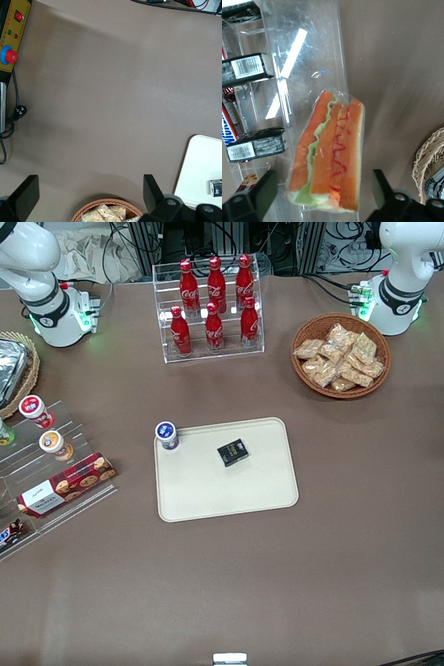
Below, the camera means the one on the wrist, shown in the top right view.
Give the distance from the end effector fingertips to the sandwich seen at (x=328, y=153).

About 3.5 cm.

